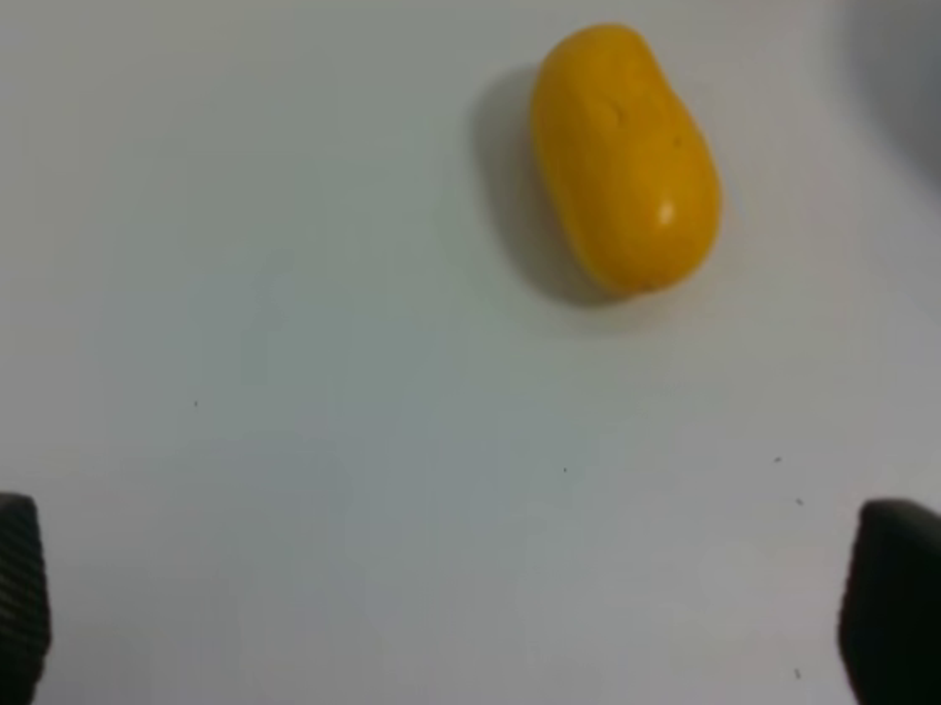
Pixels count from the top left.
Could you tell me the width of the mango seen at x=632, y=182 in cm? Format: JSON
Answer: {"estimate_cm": 5.7}
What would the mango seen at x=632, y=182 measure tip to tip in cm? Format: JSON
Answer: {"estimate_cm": 10.2}
